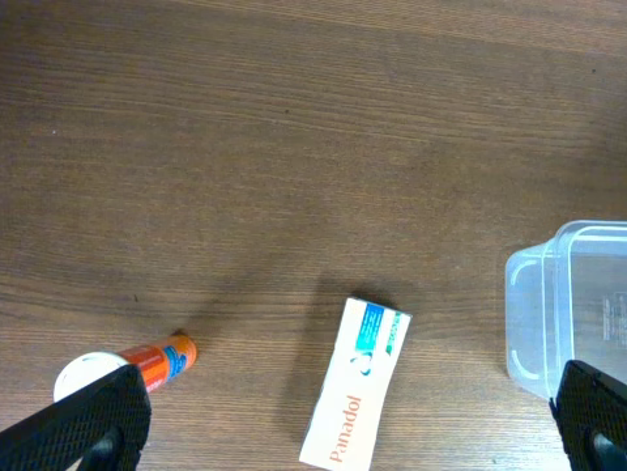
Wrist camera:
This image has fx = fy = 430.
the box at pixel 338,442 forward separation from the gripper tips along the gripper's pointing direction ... 0.13 meters
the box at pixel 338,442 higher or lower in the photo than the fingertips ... lower
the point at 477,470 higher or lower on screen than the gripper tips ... lower
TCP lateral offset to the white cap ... 0.12 meters left
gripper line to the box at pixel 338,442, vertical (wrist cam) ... 0.19 meters down
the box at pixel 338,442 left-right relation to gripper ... left
